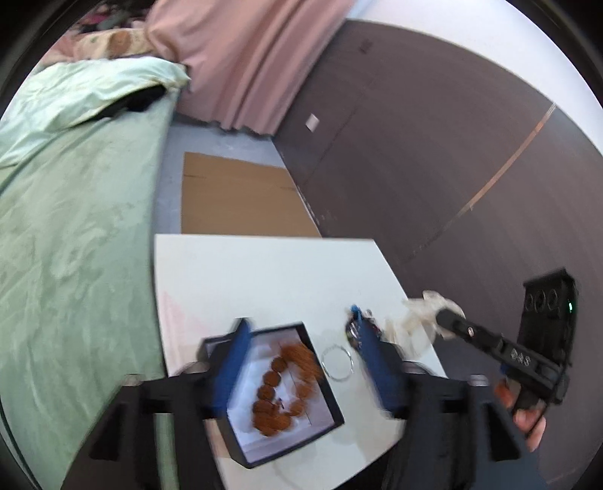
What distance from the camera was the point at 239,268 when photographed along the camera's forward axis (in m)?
0.28

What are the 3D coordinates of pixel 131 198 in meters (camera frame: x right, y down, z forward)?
(-0.250, -0.092, 0.261)

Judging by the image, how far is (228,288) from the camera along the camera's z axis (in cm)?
26.1

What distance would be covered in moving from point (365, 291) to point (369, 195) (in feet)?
2.27

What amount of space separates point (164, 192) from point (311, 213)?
0.77 metres

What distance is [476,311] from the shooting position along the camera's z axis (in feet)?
1.94

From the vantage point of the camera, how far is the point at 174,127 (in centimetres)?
115.5

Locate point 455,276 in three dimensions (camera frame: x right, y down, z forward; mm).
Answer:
(512, 50, 663)

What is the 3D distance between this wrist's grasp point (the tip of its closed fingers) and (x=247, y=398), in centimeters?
9.9

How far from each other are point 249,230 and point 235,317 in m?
0.77

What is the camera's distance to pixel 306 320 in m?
0.29

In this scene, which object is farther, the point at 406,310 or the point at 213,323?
the point at 406,310

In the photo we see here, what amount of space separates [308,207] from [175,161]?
0.78m

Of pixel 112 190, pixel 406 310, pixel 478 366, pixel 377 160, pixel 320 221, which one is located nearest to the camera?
pixel 112 190

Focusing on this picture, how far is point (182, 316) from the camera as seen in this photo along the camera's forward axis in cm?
21.1

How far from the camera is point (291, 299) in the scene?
29.7 centimetres

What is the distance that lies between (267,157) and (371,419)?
1.55 meters

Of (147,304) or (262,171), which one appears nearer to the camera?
(147,304)

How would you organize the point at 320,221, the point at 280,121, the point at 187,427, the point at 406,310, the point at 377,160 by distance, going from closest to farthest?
the point at 187,427, the point at 406,310, the point at 377,160, the point at 320,221, the point at 280,121

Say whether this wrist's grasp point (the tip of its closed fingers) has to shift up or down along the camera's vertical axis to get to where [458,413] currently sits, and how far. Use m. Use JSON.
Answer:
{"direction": "down", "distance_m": 0.021}

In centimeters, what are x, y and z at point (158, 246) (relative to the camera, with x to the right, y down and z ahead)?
(-17.6, -1.9, 24.3)

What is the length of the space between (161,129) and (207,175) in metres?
0.67

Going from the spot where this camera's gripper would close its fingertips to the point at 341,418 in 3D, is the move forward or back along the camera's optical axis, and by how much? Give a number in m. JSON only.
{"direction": "forward", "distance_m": 0.055}

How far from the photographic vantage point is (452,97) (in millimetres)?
576

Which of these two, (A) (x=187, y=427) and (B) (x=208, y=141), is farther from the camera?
(B) (x=208, y=141)

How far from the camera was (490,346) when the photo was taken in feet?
0.51

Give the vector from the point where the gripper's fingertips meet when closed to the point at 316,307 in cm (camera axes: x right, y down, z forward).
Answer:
(1.8, 2.7, 17.9)
